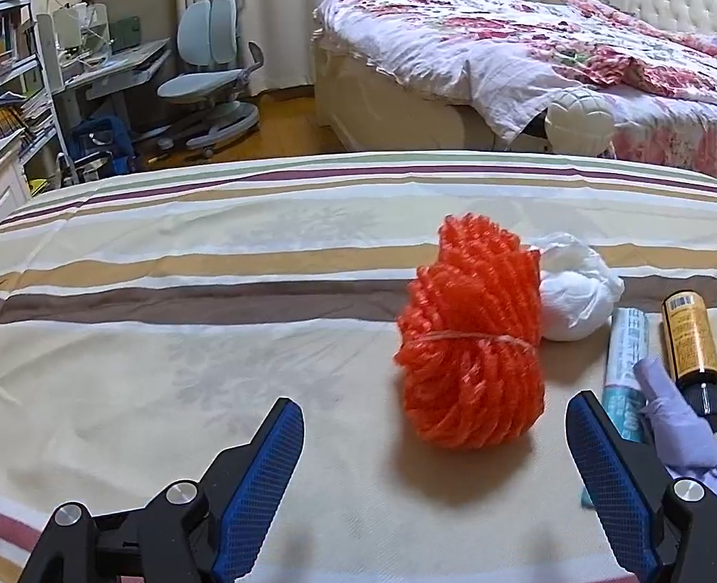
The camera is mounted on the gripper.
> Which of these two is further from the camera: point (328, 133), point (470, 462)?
Point (328, 133)
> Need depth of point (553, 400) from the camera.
Approx. 16 centimetres
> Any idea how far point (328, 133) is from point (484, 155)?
Approx. 190 centimetres
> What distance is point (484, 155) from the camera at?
Approx. 33 centimetres
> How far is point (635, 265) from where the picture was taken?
Approx. 21 centimetres
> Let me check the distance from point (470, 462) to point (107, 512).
Approx. 14 centimetres
